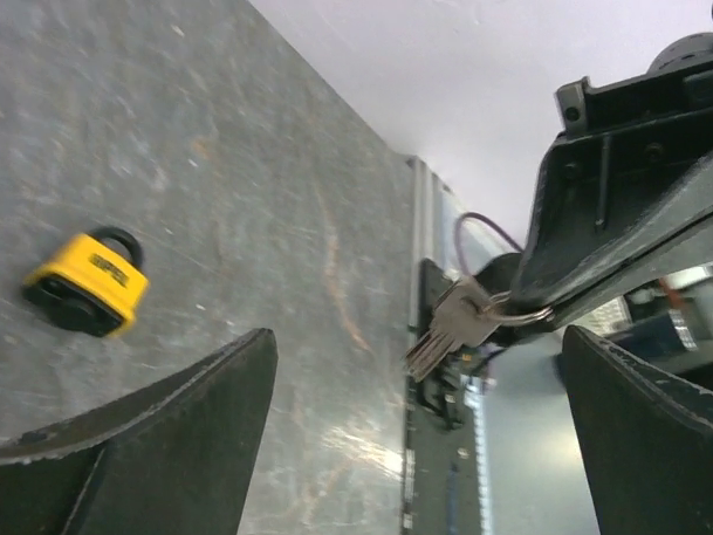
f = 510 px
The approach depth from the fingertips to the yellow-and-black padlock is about eight centimetres.
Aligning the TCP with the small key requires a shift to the right.
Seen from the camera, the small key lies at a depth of sixteen centimetres.
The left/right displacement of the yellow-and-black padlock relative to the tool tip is seventeen centimetres to the left.
